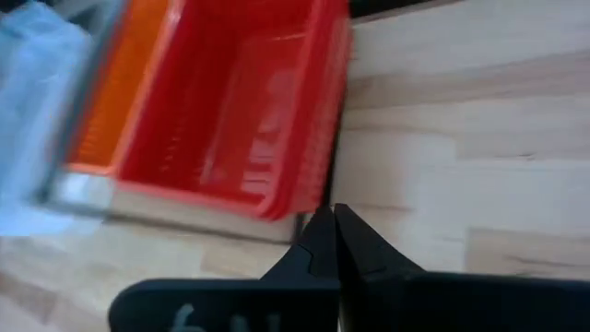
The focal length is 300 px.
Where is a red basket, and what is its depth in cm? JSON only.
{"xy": [228, 151], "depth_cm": 27.7}
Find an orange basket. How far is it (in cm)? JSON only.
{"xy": [148, 27], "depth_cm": 30.0}
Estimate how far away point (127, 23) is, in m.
0.296
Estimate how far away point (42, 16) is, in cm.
28.7
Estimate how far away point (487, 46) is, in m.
0.217
